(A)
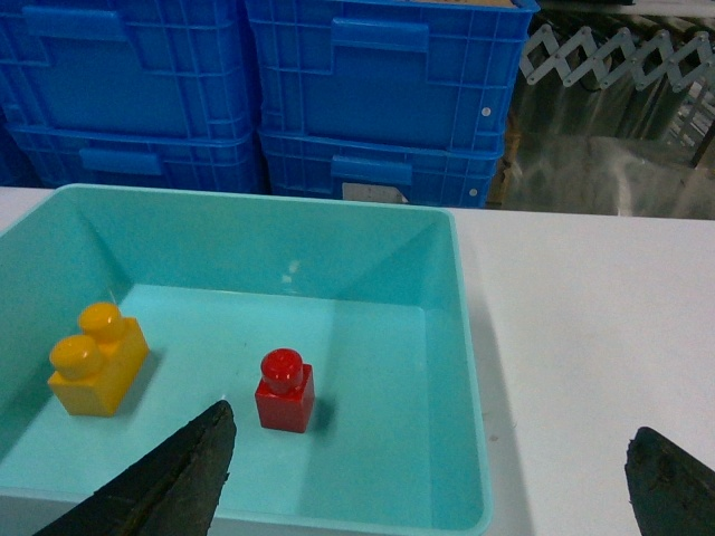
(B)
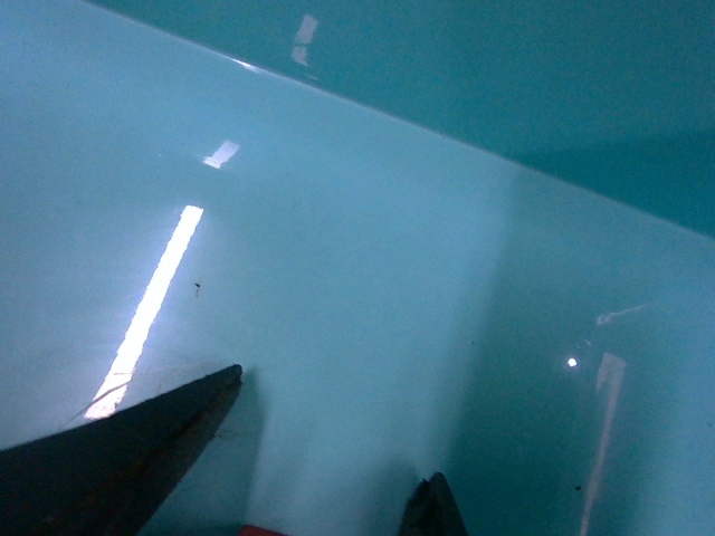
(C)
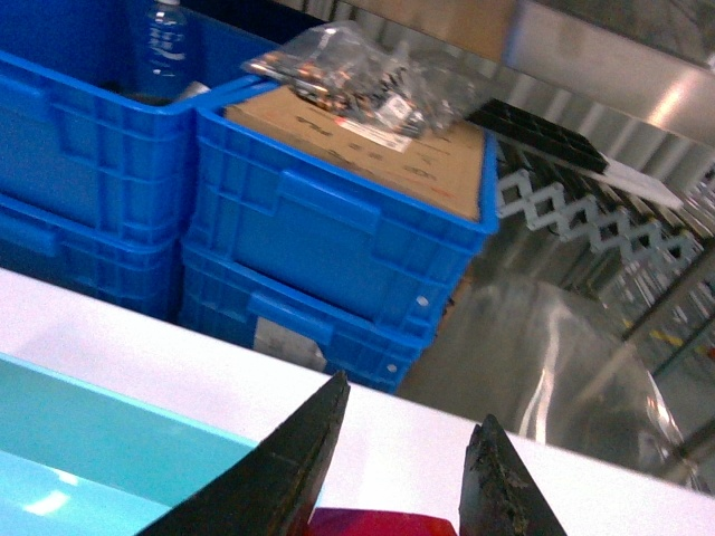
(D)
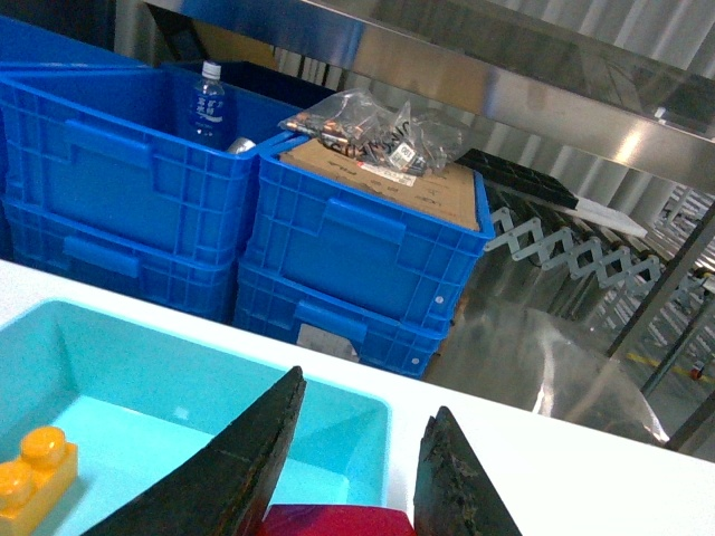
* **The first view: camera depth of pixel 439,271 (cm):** 35.1
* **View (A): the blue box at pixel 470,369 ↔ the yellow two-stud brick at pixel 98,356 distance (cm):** 24.0
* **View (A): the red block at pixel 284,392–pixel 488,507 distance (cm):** 14.7
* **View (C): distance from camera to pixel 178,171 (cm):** 44.5
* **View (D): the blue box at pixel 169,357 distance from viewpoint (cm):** 38.3
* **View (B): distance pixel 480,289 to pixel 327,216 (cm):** 4.2
